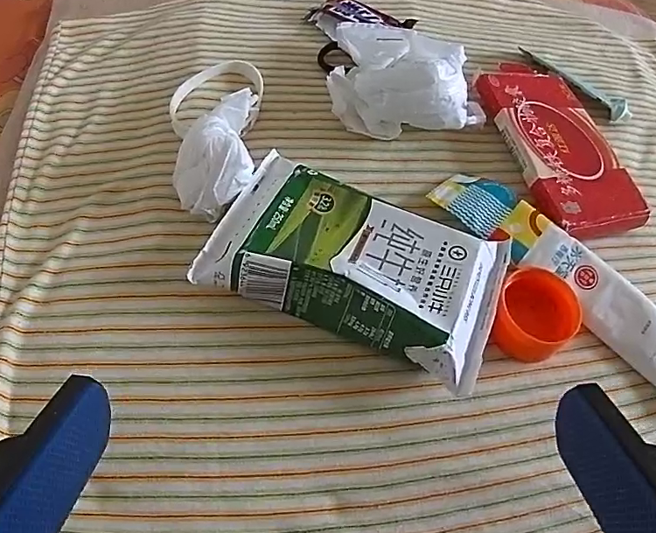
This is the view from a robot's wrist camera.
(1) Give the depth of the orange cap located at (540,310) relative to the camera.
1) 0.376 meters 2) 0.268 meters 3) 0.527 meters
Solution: 2
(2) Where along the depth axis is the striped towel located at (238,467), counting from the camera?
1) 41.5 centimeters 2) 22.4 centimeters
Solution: 2
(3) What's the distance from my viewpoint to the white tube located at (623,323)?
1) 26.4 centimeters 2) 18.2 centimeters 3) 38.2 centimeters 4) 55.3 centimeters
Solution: 1
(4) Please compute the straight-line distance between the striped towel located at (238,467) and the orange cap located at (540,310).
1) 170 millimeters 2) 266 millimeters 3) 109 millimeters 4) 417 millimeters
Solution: 1
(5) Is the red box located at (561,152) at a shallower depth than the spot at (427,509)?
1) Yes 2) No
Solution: 2
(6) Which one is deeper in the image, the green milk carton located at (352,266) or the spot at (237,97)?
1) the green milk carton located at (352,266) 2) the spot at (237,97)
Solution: 2
